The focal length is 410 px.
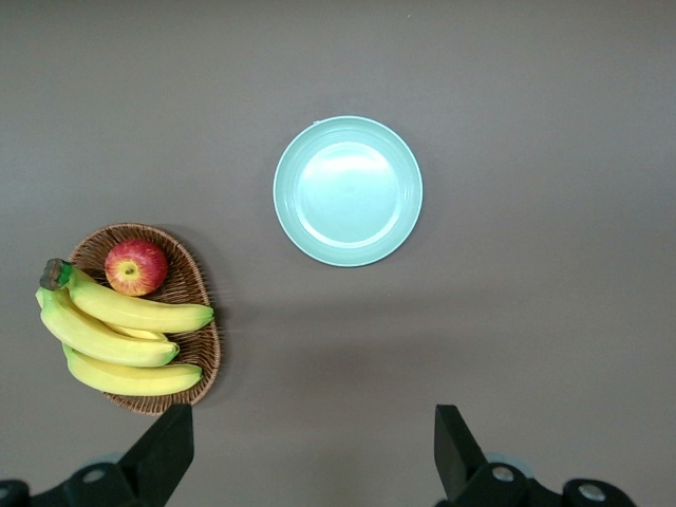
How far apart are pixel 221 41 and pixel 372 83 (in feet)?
0.69

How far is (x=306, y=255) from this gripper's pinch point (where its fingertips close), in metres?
0.42

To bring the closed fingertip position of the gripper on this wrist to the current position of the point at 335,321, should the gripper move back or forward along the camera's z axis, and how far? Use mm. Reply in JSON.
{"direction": "forward", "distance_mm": 422}

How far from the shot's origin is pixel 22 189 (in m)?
0.59

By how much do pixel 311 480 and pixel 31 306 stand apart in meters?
0.50

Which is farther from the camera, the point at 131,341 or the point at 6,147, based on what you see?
the point at 6,147

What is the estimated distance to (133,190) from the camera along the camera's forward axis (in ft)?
1.90

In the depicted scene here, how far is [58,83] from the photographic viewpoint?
565 mm

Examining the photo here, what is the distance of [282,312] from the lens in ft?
1.93

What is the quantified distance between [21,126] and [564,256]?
781mm

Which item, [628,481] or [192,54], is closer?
[192,54]

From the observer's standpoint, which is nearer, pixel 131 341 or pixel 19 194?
pixel 131 341

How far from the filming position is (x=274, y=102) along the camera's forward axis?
55.4cm

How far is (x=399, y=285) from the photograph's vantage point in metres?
0.57

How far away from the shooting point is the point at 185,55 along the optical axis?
552 mm

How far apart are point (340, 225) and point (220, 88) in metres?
0.25

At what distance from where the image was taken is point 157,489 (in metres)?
0.12

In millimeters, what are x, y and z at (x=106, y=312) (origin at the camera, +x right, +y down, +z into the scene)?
(-301, 69, 520)

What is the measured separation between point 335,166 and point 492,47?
0.26 metres

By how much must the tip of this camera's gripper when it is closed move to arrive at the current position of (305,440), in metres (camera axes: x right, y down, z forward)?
(-0.043, 0.212, 0.448)

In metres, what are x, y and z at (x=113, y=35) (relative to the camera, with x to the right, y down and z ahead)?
(-0.311, -0.304, 0.554)

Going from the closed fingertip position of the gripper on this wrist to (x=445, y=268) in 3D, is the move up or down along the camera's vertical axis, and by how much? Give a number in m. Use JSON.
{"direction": "up", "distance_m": 0.047}

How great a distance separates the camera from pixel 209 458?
625mm

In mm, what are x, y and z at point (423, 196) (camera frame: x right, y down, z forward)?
(111, -83, 558)

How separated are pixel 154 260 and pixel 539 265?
20.43 inches
